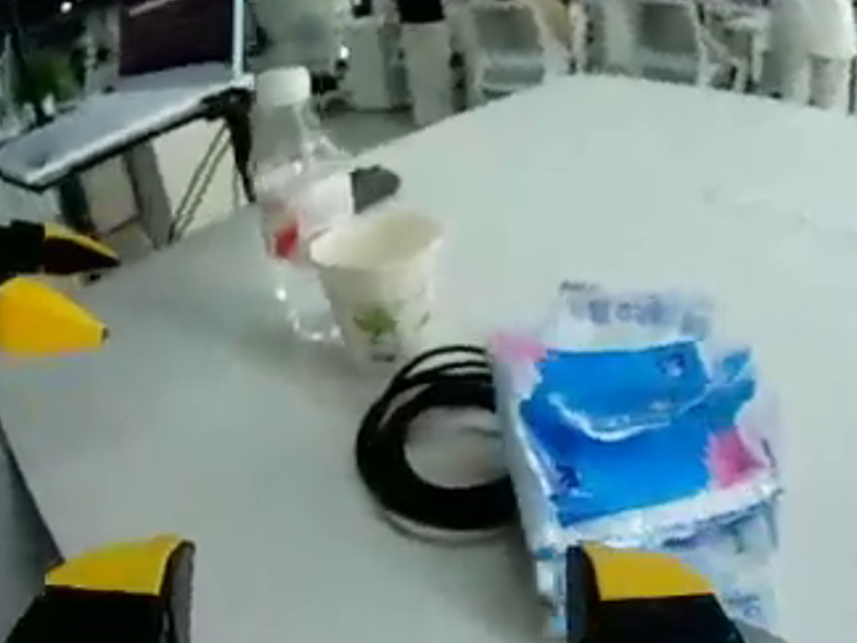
The width across the paper cup @ 374,302 works out to 59 mm.
Measured end to end, the paper cup @ 374,302 is approximately 90 mm.
Going straight from the paper cup @ 374,302 to the bottle @ 302,183 covers 83 mm.
In camera coordinates, the paper cup @ 374,302 has a depth of 302 mm.
